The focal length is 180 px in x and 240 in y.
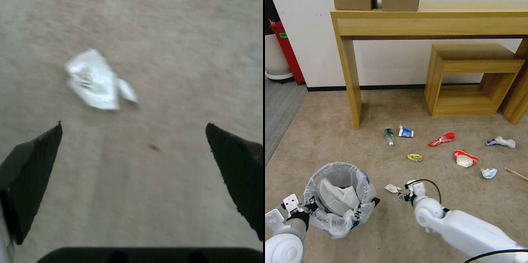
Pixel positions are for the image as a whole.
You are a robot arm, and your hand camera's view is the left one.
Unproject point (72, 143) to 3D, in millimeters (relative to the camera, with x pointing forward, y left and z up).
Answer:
(225, 77, -12)

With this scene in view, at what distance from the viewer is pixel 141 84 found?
0.250m

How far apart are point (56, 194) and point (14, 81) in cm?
13.5

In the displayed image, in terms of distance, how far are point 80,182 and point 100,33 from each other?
165 millimetres

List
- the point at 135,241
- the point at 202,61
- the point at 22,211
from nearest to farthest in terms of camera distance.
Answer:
1. the point at 22,211
2. the point at 135,241
3. the point at 202,61

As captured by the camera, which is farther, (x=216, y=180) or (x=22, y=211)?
(x=216, y=180)

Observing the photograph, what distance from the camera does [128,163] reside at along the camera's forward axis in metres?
0.226

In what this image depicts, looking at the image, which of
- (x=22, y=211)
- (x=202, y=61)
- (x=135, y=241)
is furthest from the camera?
(x=202, y=61)

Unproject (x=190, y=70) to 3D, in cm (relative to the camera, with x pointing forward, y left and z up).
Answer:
(26.1, -8.5, 6.6)

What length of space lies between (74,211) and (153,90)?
0.157 meters

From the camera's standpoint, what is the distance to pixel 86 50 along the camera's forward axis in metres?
0.255

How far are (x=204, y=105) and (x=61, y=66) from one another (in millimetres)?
206

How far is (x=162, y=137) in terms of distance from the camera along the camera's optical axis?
0.236 meters

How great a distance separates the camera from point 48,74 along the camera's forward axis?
9.57 inches

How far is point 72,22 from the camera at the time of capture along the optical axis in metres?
0.263

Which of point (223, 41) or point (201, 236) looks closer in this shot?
point (201, 236)

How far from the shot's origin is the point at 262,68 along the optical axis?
0.888ft

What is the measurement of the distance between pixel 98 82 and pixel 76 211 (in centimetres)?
12.7

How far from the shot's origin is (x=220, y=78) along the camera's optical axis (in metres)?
0.262

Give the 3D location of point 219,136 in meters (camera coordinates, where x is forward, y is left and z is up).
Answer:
(0.112, -0.054, -0.002)

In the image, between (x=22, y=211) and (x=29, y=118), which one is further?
(x=29, y=118)

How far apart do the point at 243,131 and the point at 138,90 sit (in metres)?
0.150

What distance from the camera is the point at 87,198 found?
21.2 centimetres
